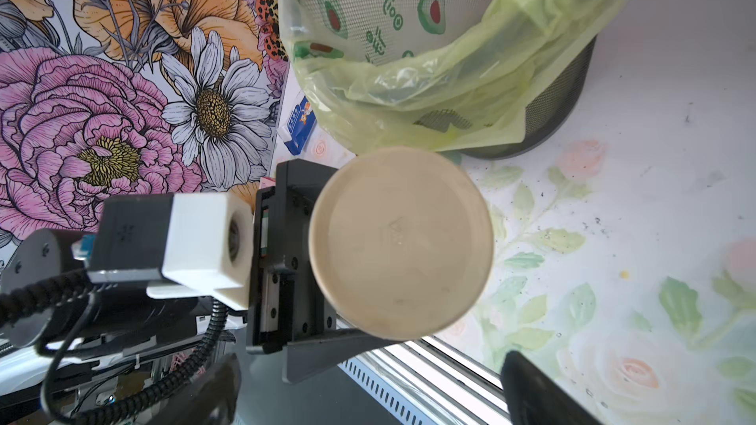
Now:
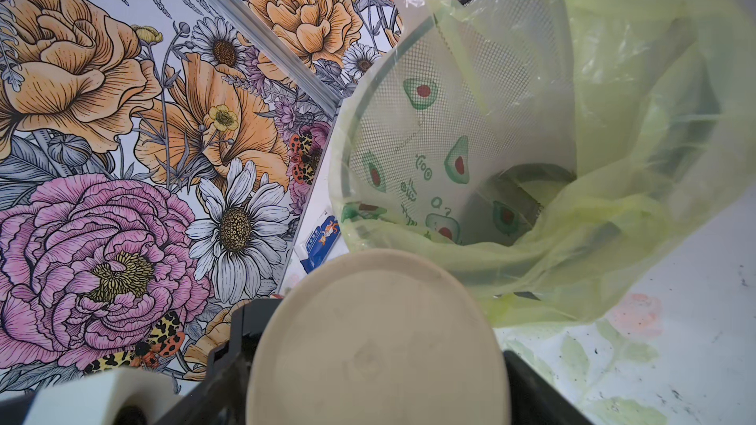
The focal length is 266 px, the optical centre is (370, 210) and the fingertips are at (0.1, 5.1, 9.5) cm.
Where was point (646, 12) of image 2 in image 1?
out of view
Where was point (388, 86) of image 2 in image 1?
out of view
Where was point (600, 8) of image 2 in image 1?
out of view
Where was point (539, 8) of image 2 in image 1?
out of view
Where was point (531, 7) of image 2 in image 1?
out of view
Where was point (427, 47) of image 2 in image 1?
out of view
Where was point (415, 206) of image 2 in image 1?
[383, 61]
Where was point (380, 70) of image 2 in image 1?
out of view
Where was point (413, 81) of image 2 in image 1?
out of view
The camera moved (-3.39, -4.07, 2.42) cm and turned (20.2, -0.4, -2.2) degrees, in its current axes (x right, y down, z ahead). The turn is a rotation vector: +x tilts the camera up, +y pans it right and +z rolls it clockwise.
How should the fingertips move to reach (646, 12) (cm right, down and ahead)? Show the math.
In image 1: out of view, so can't triangulate
Estimated depth: about 14.0 cm
Right of the camera: about 14.5 cm
Down from the camera: about -9.8 cm
From the fingertips = (right, down, depth) - fingertips = (14.5, -9.8, 14.0) - (0.1, 5.1, 9.5) = (14.4, -14.9, 4.5) cm
Would closing now pinch that exact spot? no
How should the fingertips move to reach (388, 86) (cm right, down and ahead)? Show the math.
In image 1: out of view, so can't triangulate
Estimated depth: about 26.8 cm
Right of the camera: about 1.8 cm
Down from the camera: about -11.7 cm
From the fingertips = (right, down, depth) - fingertips = (1.8, -11.7, 26.8) - (0.1, 5.1, 9.5) = (1.7, -16.8, 17.3) cm
Would closing now pinch that exact spot? no
